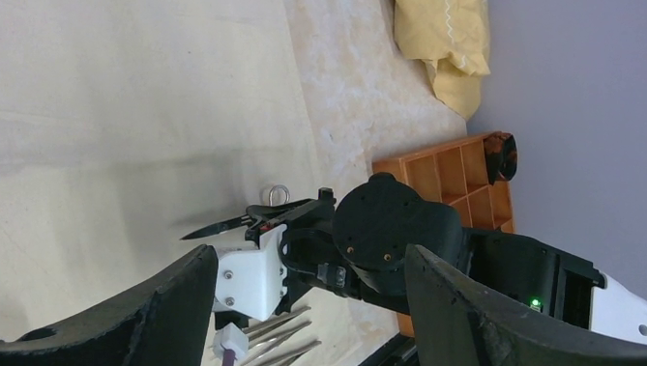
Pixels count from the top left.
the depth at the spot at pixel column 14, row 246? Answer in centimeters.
29.1 centimeters
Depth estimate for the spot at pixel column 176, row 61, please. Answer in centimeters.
39.2 centimeters
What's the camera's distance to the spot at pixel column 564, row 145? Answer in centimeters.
77.5 centimeters
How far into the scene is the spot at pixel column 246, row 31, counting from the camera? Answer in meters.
0.451 meters
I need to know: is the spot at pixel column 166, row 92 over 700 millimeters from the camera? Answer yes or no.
no
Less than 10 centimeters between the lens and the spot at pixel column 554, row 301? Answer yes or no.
no
